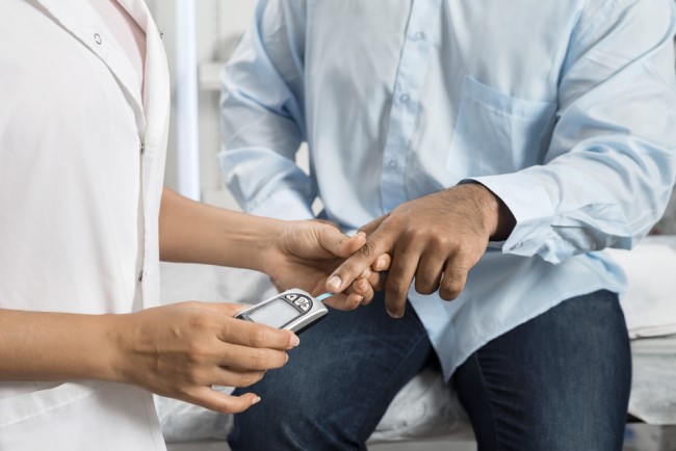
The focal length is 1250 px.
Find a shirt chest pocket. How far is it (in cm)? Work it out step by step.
Position in the image: (497, 132)
Edge pixels: (450, 144), (553, 116)
Apparent size = √((553 - 450)² + (144 - 116)²) = 107 px
Real size ≈ 12.1 cm
Distance from the camera = focal length · real size / apparent size = 1250 · 12.1 / 107 = 141.4 cm
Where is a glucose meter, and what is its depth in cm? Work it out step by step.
Position in the image: (286, 311)
Edge pixels: (235, 316), (327, 309)
Apparent size = √((327 - 235)² + (316 - 309)²) = 92 px
Real size ≈ 7.9 cm
Distance from the camera = focal length · real size / apparent size = 1250 · 7.9 / 92 = 107.3 cm
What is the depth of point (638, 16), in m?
1.366
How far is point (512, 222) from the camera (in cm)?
125.6
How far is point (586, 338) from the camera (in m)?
1.318
